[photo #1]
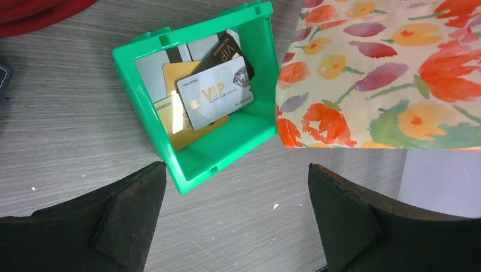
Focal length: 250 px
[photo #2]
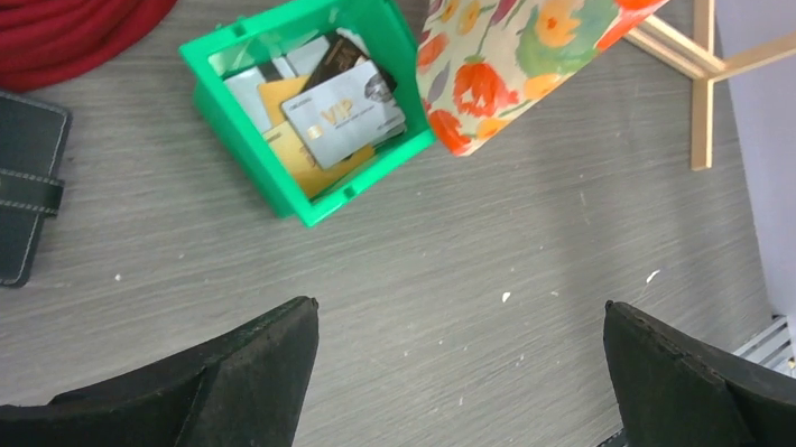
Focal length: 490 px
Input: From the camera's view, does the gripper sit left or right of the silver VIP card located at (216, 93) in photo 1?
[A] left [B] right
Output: B
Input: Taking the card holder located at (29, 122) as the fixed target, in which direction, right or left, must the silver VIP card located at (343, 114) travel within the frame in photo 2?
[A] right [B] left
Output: B
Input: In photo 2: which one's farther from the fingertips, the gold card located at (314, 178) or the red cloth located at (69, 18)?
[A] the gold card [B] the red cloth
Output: B
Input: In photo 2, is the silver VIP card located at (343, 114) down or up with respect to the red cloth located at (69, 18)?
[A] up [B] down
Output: B
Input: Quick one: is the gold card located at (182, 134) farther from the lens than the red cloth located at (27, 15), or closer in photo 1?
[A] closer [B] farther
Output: B
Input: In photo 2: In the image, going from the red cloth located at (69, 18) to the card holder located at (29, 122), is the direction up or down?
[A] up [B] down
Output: B
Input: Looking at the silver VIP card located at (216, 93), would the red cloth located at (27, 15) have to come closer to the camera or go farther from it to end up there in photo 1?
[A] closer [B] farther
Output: B
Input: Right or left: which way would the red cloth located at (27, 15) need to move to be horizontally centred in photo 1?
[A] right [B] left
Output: A
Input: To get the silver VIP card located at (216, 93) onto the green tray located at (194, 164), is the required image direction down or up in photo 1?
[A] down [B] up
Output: A
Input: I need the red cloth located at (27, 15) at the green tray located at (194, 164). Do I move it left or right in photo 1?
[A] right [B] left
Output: A
